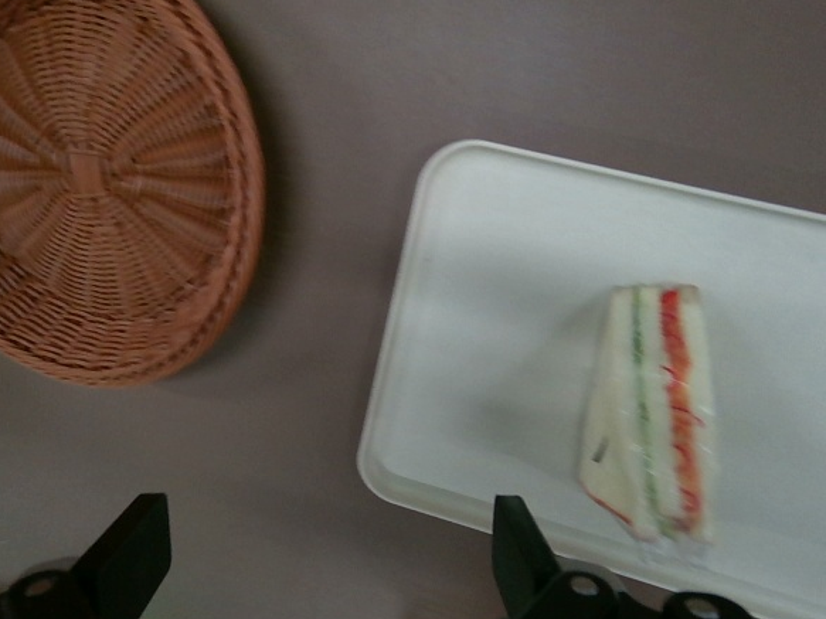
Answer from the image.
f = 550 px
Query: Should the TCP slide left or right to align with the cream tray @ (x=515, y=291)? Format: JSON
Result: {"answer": "right"}
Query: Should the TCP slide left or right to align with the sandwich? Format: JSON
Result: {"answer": "right"}
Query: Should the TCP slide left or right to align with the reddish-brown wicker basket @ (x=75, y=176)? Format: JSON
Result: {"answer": "left"}
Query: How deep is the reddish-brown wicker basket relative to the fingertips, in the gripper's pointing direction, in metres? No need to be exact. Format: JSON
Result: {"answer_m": 0.26}
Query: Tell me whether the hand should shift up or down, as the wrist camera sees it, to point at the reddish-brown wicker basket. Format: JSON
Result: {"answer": "up"}
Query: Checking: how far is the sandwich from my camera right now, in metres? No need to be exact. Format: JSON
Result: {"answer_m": 0.32}
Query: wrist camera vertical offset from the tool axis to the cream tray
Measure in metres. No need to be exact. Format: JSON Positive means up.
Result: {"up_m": 0.04}
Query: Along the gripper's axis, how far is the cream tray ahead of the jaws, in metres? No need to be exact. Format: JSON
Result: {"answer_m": 0.20}
